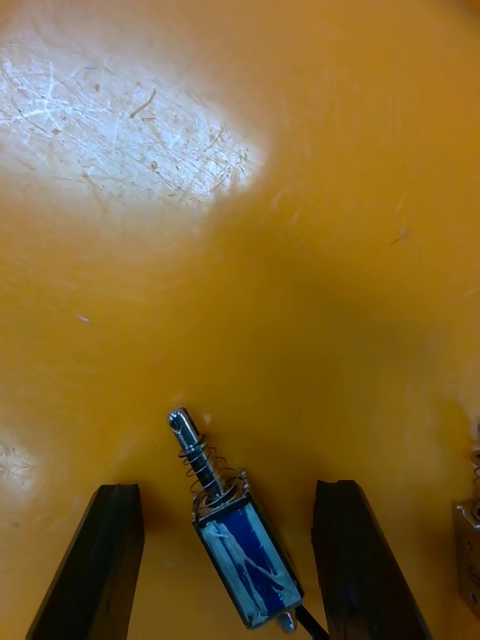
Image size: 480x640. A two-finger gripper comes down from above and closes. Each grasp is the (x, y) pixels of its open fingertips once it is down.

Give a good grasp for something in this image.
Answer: [[161, 533], [296, 466]]

